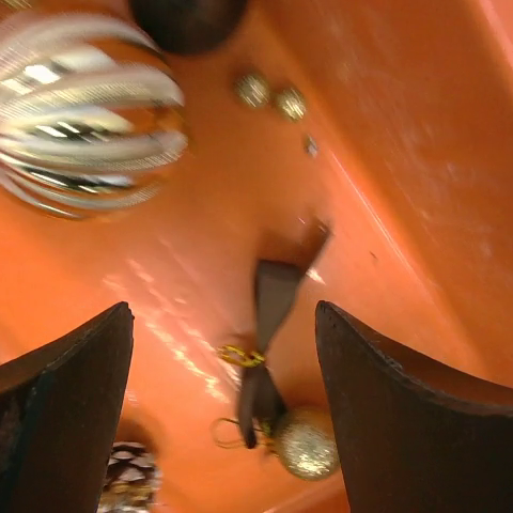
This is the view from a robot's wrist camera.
the gold ball located at (x=304, y=440) left/right of gripper: right
the gold ball located at (x=304, y=440) distance from lens: 0.211m
